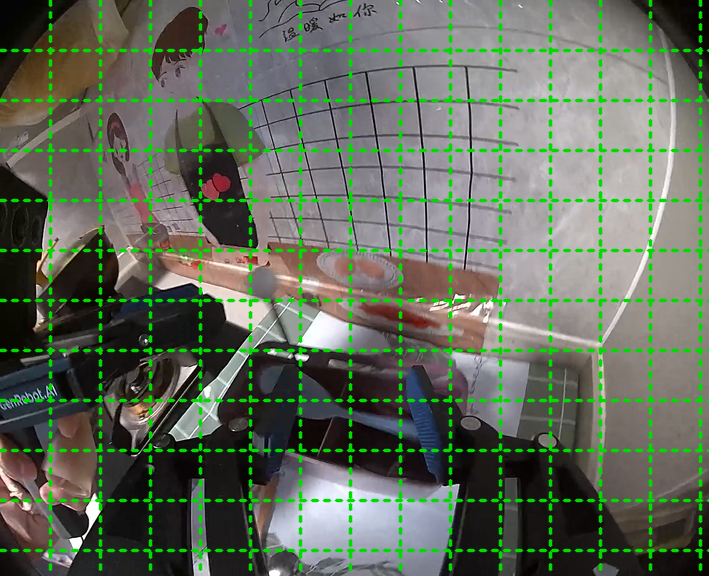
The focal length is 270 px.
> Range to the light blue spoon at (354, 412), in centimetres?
about 19 cm
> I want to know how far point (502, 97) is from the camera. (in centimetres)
about 13 cm
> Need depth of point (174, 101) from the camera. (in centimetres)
about 25 cm
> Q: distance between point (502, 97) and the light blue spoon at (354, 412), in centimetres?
about 26 cm
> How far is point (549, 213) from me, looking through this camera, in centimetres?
about 18 cm
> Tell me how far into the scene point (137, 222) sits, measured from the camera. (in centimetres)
about 60 cm
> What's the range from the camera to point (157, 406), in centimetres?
about 31 cm
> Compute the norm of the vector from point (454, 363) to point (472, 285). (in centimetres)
about 10 cm
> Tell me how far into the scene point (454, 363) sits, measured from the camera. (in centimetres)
about 31 cm
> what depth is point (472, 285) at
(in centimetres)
about 27 cm
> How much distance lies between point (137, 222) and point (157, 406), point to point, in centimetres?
about 60 cm
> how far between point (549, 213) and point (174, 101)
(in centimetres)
about 49 cm
